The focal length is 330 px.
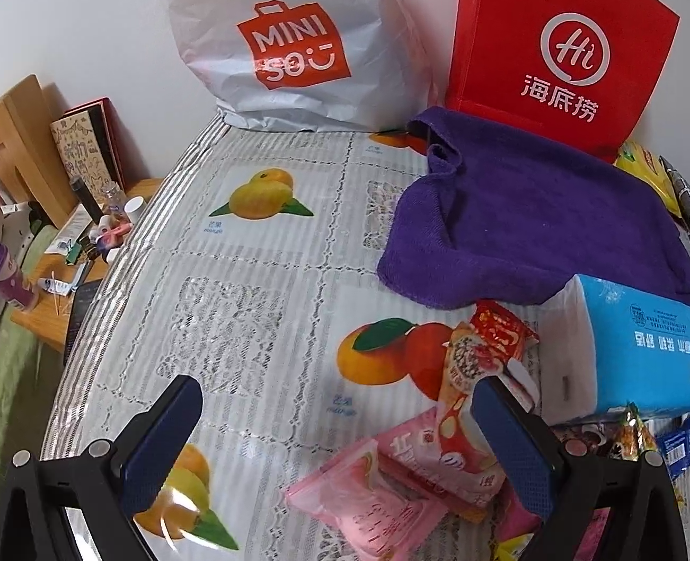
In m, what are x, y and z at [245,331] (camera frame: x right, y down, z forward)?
(-0.064, 0.033, 0.200)

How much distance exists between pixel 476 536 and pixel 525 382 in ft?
0.316

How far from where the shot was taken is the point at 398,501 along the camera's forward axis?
5.05 inches

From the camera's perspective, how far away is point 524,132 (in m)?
0.295

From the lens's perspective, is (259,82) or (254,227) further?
(259,82)

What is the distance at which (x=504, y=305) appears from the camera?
213 millimetres

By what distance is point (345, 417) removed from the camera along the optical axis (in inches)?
6.81

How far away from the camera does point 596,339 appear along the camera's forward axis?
0.139 m

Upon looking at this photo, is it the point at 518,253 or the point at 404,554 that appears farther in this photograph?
the point at 518,253

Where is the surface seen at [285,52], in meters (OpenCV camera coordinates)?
(-0.055, -0.214, 0.248)

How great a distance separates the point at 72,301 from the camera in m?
0.391

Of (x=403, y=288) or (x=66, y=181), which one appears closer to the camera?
(x=403, y=288)

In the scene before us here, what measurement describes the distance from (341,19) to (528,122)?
0.748ft

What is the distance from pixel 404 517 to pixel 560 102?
39.4cm

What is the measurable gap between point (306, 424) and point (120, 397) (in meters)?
0.126

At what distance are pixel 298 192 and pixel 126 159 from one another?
1.735 feet

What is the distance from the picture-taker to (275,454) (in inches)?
6.25

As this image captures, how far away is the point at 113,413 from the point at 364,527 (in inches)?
6.63

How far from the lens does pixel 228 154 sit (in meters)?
0.308

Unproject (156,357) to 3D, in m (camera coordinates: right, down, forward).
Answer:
(-0.126, 0.051, 0.187)

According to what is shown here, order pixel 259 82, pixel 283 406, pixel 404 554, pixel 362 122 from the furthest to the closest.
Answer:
pixel 362 122
pixel 259 82
pixel 283 406
pixel 404 554

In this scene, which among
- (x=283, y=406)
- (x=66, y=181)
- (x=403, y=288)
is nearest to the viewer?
(x=283, y=406)

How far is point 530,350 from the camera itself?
197 mm
